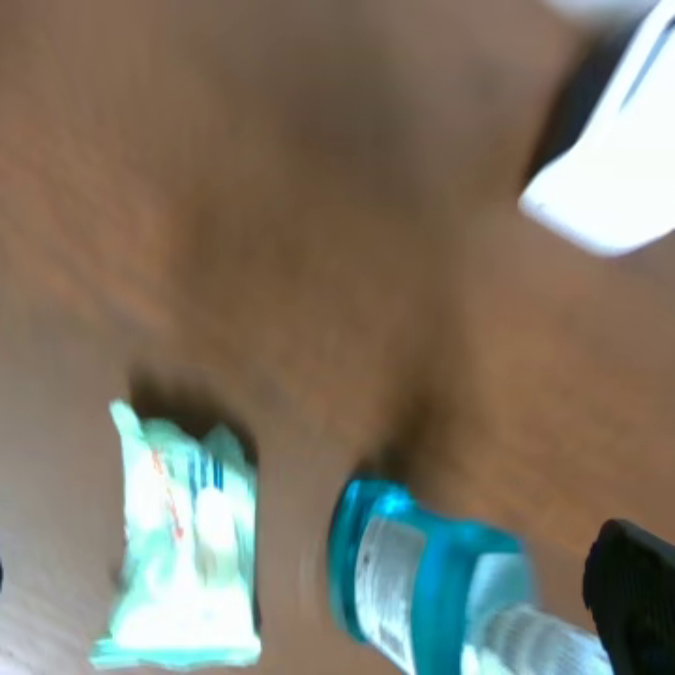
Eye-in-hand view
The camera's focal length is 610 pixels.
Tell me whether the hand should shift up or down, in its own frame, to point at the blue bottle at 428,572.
down
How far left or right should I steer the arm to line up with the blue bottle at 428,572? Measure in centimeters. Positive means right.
5.6
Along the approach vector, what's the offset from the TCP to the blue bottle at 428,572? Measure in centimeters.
10.4
